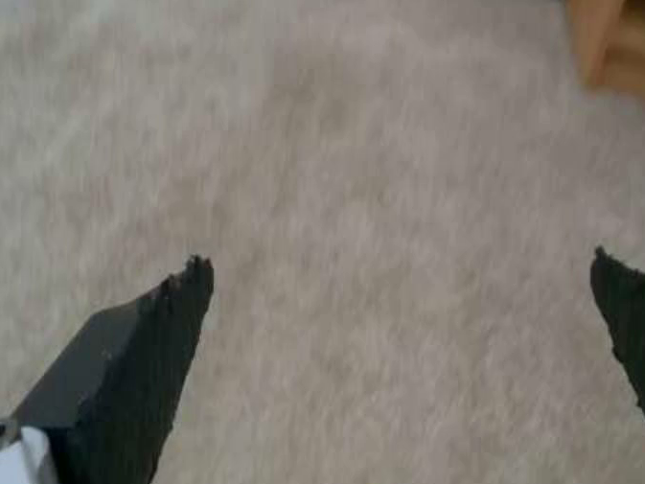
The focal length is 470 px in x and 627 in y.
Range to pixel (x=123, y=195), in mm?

around 530mm

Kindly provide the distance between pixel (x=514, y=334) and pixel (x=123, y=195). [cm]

around 42.4cm

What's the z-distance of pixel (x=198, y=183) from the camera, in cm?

around 54.7cm

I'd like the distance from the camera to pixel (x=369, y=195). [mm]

around 548mm

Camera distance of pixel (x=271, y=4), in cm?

around 82.8cm

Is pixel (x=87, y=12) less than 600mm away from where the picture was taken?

no

